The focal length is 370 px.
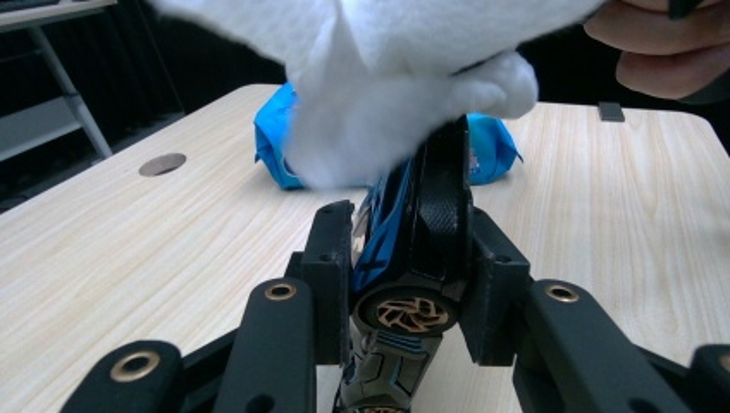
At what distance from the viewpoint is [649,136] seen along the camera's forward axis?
352 mm

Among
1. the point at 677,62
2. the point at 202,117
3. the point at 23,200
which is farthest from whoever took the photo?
the point at 23,200

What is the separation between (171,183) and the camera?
36.9 centimetres

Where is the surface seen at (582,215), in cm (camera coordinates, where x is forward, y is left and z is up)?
(27.2, -16.1, -0.7)

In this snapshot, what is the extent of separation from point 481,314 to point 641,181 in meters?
0.302

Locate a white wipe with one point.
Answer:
[405, 85]

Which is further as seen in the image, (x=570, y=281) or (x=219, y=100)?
(x=219, y=100)

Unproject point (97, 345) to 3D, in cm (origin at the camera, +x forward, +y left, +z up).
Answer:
(22.1, 15.9, -8.4)

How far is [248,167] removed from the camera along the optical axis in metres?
0.377

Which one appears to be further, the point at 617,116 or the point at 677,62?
the point at 617,116

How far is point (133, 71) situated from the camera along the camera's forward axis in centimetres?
181.9

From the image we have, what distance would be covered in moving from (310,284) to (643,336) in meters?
0.204

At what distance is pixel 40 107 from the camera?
5.015ft

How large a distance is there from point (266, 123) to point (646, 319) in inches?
11.20

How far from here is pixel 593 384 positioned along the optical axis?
4.9cm

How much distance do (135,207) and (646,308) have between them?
394 millimetres

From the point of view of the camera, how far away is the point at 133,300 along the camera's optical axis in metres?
0.247

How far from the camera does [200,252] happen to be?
280 millimetres
